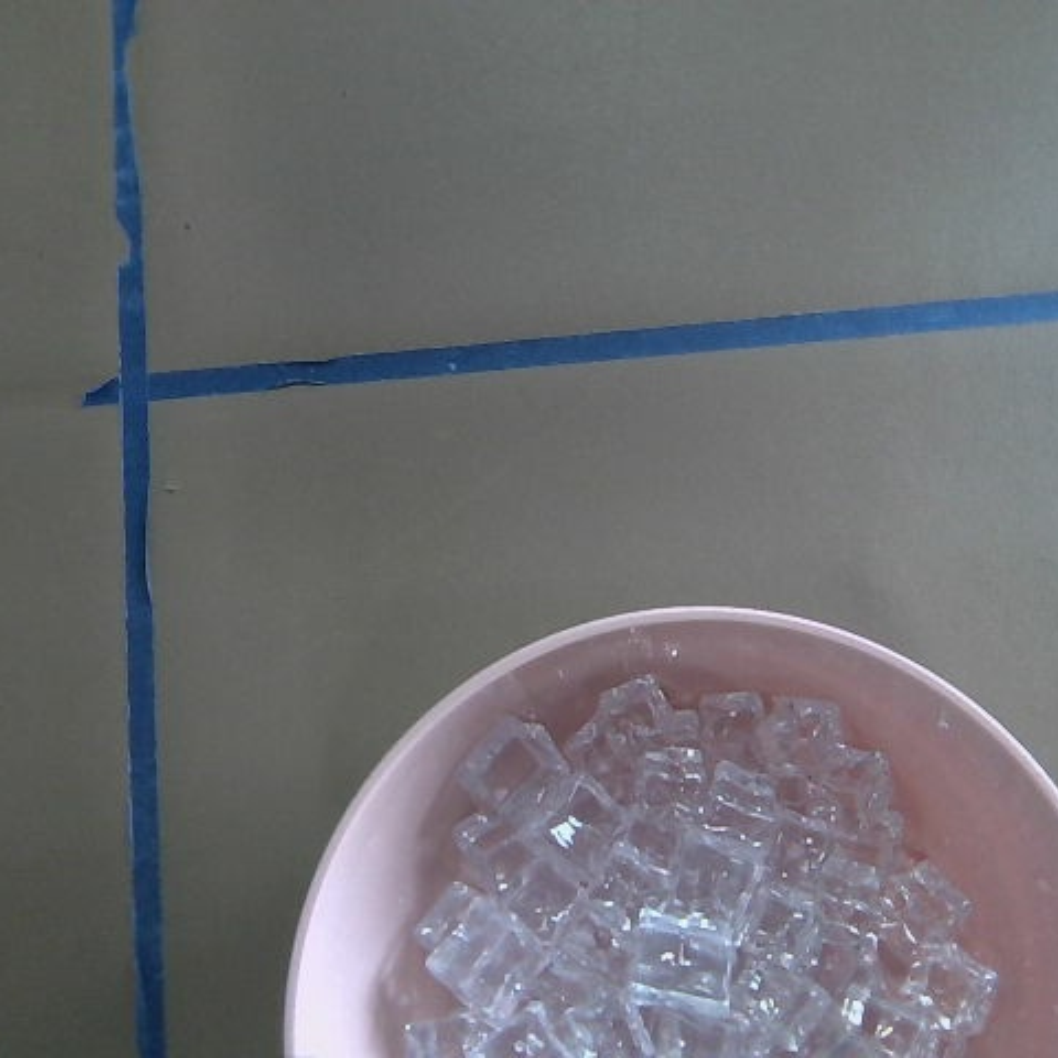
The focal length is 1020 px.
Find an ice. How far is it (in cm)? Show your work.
Location: (684, 957)
Endpoints: (633, 953), (730, 972)
Size in the image = √((730 - 633)² + (972 - 953)²) = 99 px
Actual size ≈ 2.9 cm
Depth = focal length × actual size / size in the image = 1020 × 2.9 / 99 = 29.9 cm
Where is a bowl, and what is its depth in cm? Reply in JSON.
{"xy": [984, 810], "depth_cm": 27.2}
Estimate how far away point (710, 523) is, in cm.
35.2
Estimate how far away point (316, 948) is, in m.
0.253
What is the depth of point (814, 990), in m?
0.294
